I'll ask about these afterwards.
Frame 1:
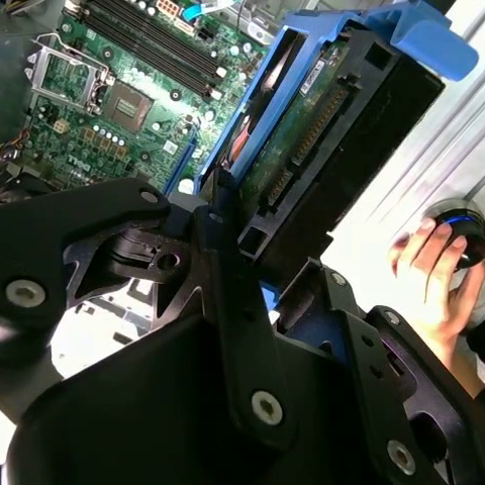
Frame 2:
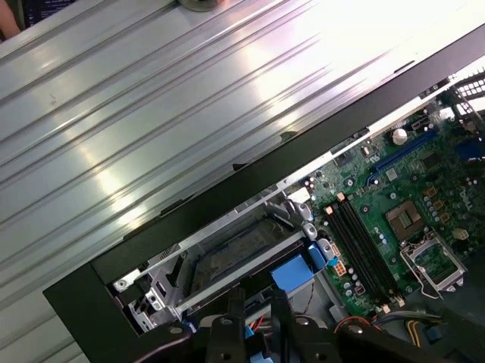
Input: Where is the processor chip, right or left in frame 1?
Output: left
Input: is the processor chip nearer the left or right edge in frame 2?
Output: right
